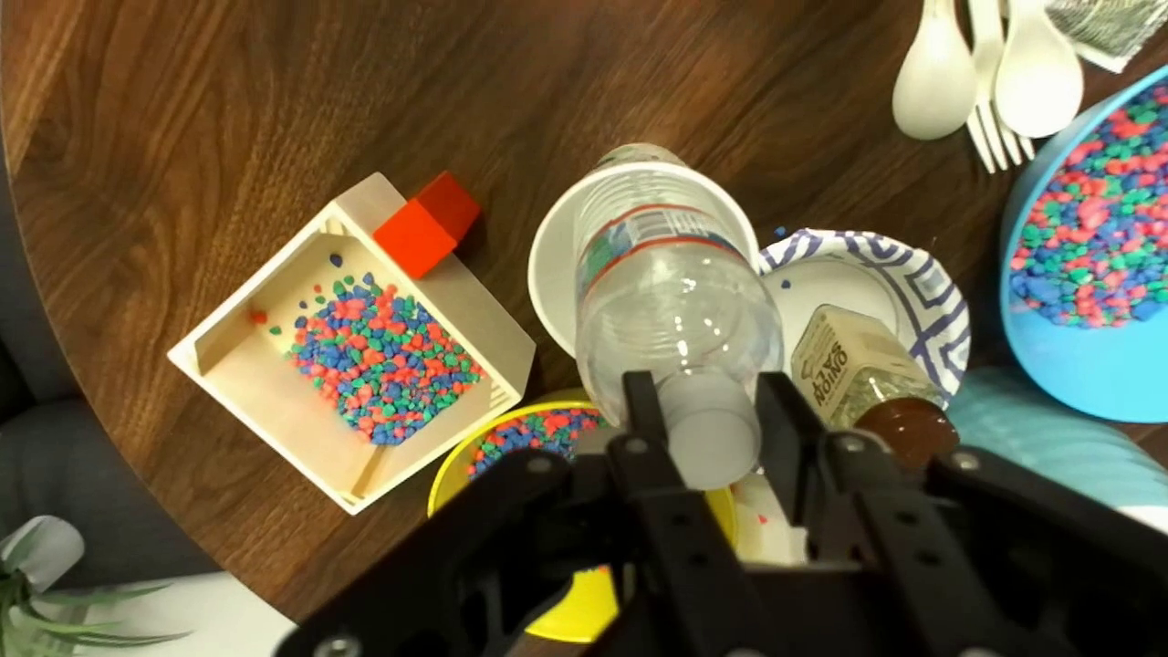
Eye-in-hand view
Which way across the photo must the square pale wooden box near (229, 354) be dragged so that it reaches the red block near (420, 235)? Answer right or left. right
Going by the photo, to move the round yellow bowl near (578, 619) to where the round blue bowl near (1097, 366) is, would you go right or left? right
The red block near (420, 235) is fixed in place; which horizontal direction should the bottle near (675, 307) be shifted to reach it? left
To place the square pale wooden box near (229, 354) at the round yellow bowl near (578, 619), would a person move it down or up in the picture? down
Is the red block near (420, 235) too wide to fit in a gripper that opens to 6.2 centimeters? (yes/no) No
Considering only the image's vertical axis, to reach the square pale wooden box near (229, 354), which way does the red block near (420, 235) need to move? down
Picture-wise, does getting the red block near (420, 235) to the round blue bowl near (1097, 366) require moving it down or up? down
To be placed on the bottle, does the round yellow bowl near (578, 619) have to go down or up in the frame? up
